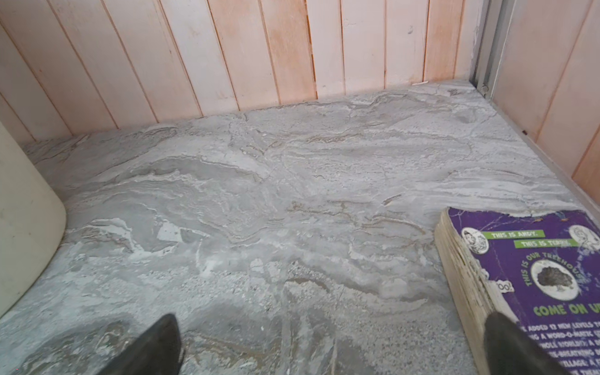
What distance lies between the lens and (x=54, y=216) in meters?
0.36

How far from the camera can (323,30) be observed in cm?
45.3

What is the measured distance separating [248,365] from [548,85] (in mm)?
456

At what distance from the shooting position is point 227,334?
0.851 ft

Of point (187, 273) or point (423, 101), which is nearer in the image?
point (187, 273)

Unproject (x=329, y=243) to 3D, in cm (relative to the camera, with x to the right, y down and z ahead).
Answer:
(2.9, 4.9, 29.8)

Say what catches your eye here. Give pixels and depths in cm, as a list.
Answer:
- purple book (578, 314): 19.2 cm

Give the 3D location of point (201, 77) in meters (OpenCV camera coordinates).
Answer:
(-0.157, -0.169, 0.502)

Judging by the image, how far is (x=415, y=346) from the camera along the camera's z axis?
0.23m

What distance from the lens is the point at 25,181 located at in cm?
33.0

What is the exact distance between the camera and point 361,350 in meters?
0.23

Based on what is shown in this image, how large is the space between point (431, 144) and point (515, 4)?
0.24m

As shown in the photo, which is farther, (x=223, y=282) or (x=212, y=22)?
(x=212, y=22)

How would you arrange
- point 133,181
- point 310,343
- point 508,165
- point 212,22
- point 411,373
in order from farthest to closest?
1. point 212,22
2. point 133,181
3. point 508,165
4. point 310,343
5. point 411,373

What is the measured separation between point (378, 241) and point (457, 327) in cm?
9.0

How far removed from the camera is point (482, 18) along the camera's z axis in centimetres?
42.3

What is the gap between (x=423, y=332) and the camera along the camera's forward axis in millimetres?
230

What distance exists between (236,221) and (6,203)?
0.644ft
